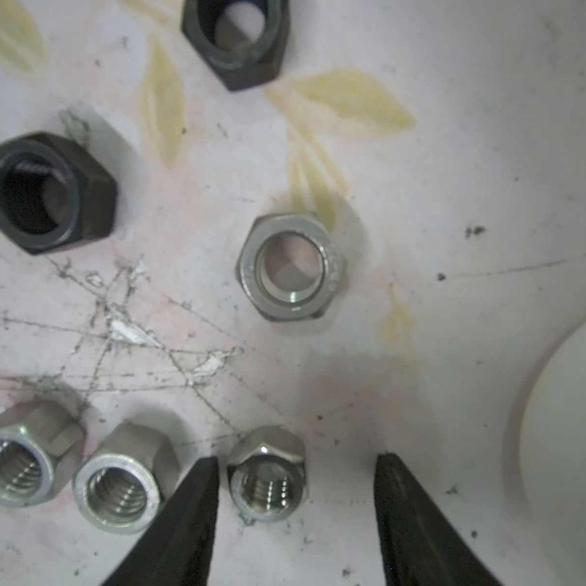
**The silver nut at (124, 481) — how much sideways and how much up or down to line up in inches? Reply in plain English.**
To center the silver nut at (124, 481) on the tool axis, the gripper moves 2 in left and 0 in down.

